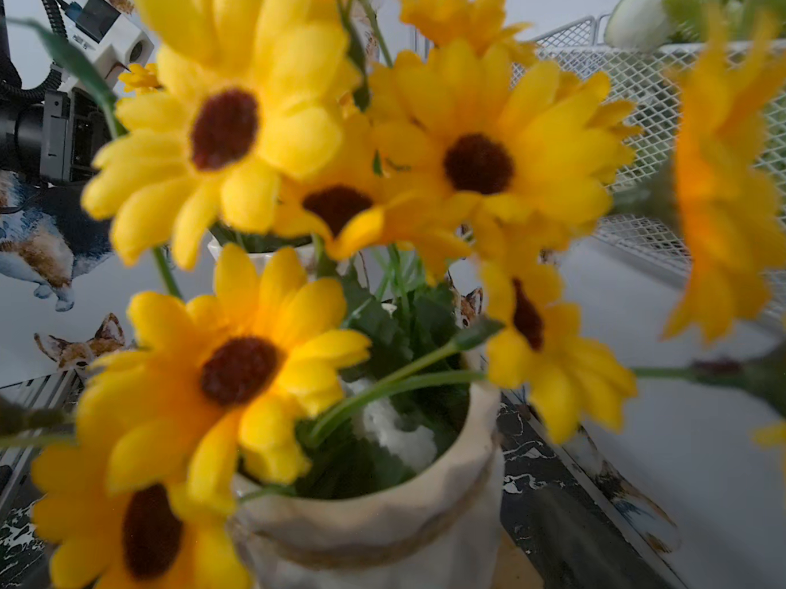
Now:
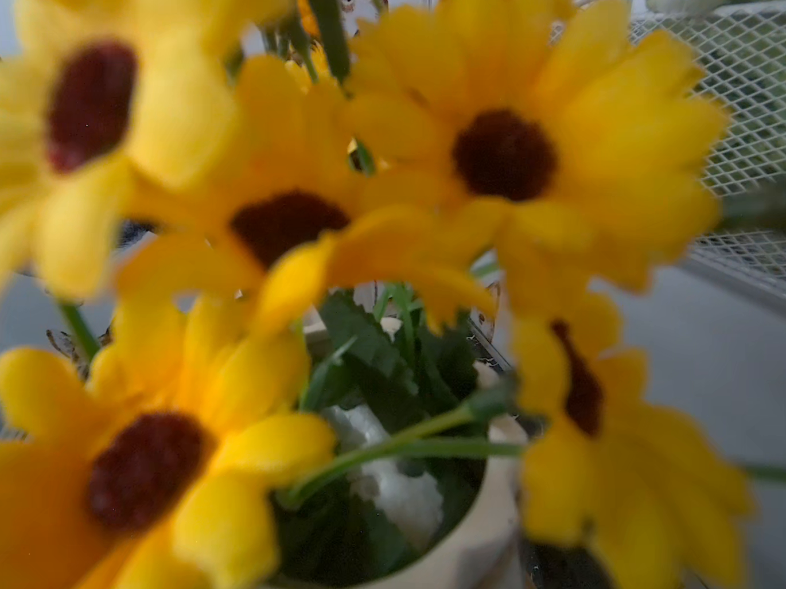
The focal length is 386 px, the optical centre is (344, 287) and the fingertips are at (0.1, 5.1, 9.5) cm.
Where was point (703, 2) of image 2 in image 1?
[650, 41]
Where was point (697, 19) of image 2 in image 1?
[646, 54]
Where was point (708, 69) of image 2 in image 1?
[656, 97]
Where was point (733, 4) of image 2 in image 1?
[674, 43]
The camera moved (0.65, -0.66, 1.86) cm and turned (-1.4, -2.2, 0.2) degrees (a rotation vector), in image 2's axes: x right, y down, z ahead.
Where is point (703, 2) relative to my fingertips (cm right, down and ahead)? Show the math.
Match in image 1: (650, 41)
Lens distortion: small
With the camera's turn undone = (650, 41) rotated by (1.4, 2.2, -0.2) degrees = (679, 18)
Shift in x = 679 - 703 = -24 px
Pixels from centre = 679 - 344 = 335 px
Depth = (focal length * move right - pixels from centre * move ahead) / shift = (386 * 0.65 - 335 * 1.86) / (-24) = (250.9 - 623.1) / (-24) = -372.2 / (-24) = 15.5 cm
Right of the camera ≈ 14.5 cm
Down from the camera ≈ -10.7 cm
From the fingertips = (right, down, depth) - fingertips = (14.5, -10.7, 15.5) - (0.1, 5.1, 9.5) = (14.4, -15.8, 6.0) cm
Between the fingers? no
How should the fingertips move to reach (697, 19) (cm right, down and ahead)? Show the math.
Match in image 1: (646, 54)
Lens distortion: small
With the camera's turn undone = (646, 54) rotated by (1.4, 2.2, -0.2) degrees = (675, 32)
Shift in x = 675 - 697 = -22 px
Pixels from centre = 675 - 344 = 331 px
Depth = (focal length * move right - pixels from centre * move ahead) / shift = (386 * 0.65 - 331 * 1.86) / (-22) = (250.9 - 615.66) / (-22) = -364.76 / (-22) = 16.6 cm
Right of the camera ≈ 15.3 cm
Down from the camera ≈ -10.8 cm
From the fingertips = (right, down, depth) - fingertips = (15.3, -10.8, 16.6) - (0.1, 5.1, 9.5) = (15.2, -15.9, 7.1) cm
Between the fingers? no
